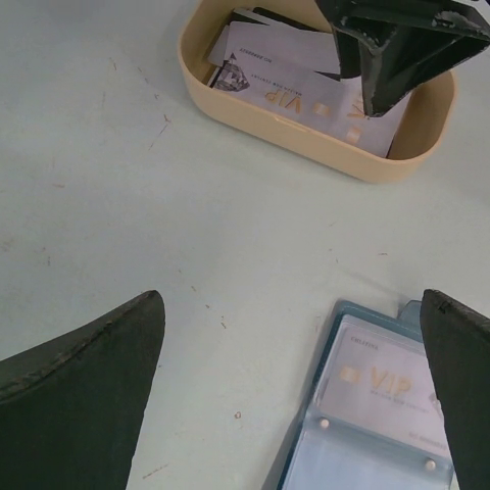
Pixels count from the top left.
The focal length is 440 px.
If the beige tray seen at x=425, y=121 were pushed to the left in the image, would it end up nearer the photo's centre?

Yes.

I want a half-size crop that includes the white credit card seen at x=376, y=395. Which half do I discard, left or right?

Left.

